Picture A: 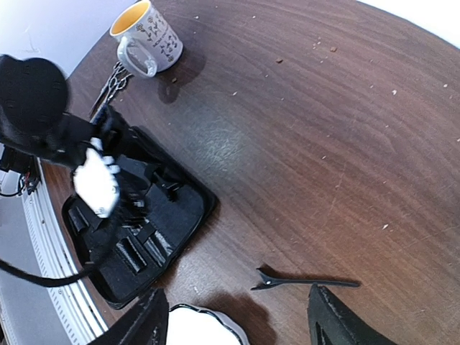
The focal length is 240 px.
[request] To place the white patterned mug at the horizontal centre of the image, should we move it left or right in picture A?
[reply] Right.
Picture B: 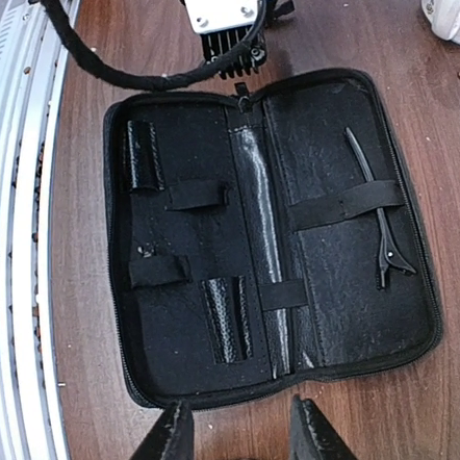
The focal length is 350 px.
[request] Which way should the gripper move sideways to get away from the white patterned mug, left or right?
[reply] Left.
